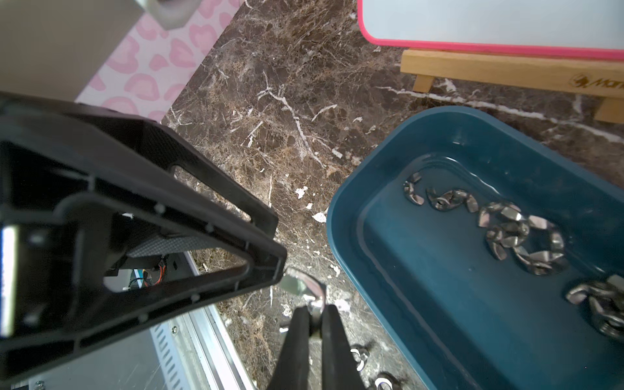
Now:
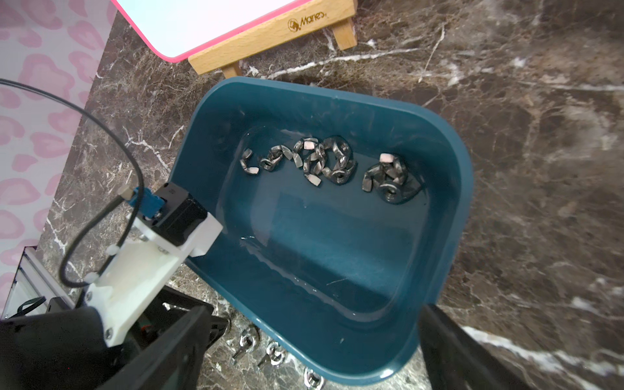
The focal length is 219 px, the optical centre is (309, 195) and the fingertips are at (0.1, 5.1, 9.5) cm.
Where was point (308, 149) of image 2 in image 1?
[508, 217]
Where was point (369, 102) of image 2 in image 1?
out of view
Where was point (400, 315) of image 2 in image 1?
out of view
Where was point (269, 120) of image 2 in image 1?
[461, 157]
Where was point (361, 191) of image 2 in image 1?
[559, 296]
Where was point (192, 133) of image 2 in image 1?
[391, 144]
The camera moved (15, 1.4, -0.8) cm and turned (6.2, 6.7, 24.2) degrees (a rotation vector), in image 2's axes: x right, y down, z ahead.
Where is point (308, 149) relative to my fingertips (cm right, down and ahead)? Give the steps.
Same point in image 1: (508, 217)
Lens distortion: small
With the camera's turn undone = (508, 217) rotated by (-6.2, -6.7, -24.2) degrees = (463, 166)
Disparity in x = 463 - 308 = 155 px
Pixels from centre = 463 - 309 = 154 px
Depth = (focal length * move right - pixels from centre * move ahead) / disparity = (219 * 15 - 154 * (-0.8)) / 155 = (3285 - (-123.2)) / 155 = 3408.2 / 155 = 22.0 cm
Right of the camera ~ -0.1 cm
Down from the camera ~ -4.4 cm
From the fingertips = (right, down, depth) - fingertips = (-0.1, -4.4, 22.0) - (0.1, 5.1, 9.5) = (-0.2, -9.5, 12.5) cm
Between the fingers? no
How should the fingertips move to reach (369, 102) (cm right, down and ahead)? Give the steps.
Same point in image 1: out of view, so can't triangulate
Depth ~ 14.6 cm
Right of the camera ~ 4.0 cm
Down from the camera ~ -5.8 cm
From the fingertips = (right, down, depth) - fingertips = (4.0, -5.8, 14.6) - (0.1, 5.1, 9.5) = (3.9, -10.9, 5.1) cm
Between the fingers? no
